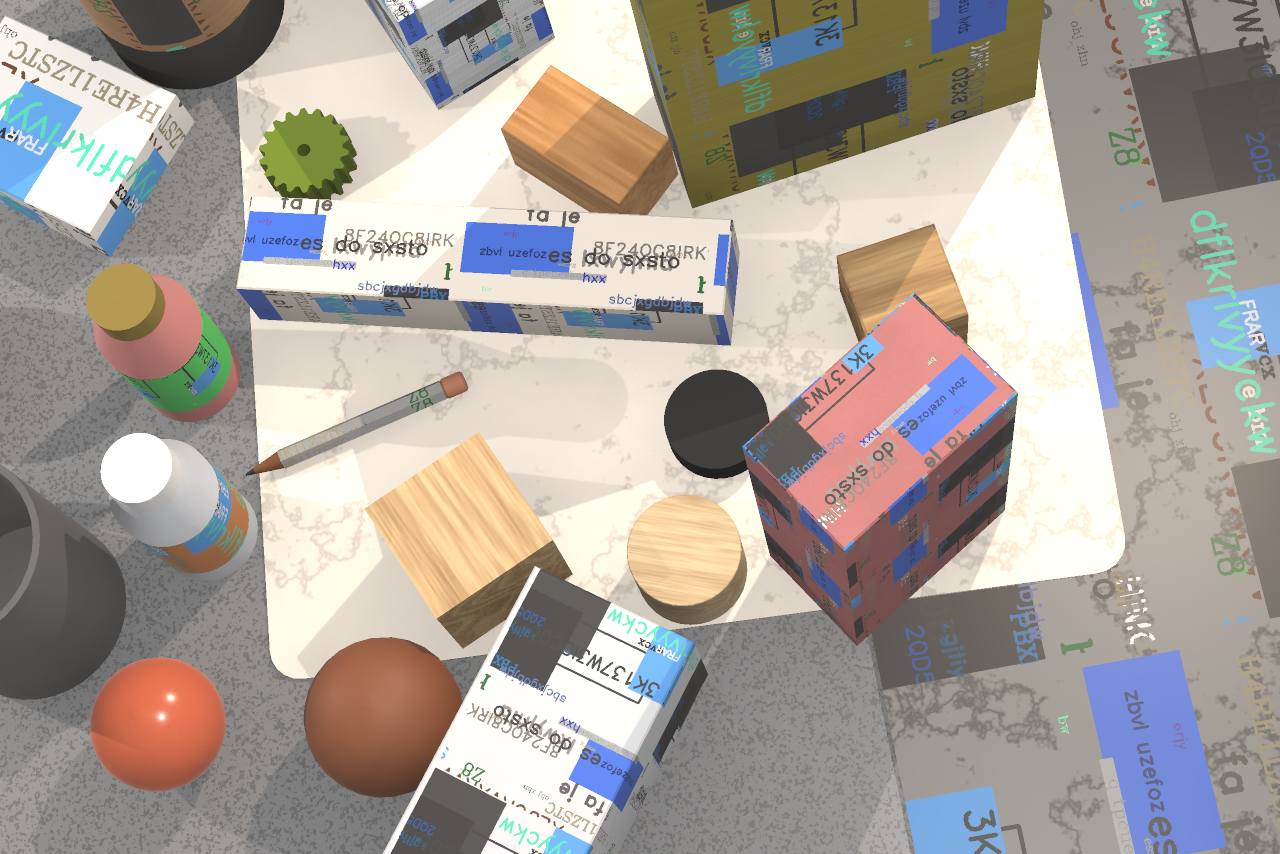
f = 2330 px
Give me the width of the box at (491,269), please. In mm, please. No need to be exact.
56

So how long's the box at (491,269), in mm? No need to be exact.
221

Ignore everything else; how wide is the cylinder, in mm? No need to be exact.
47

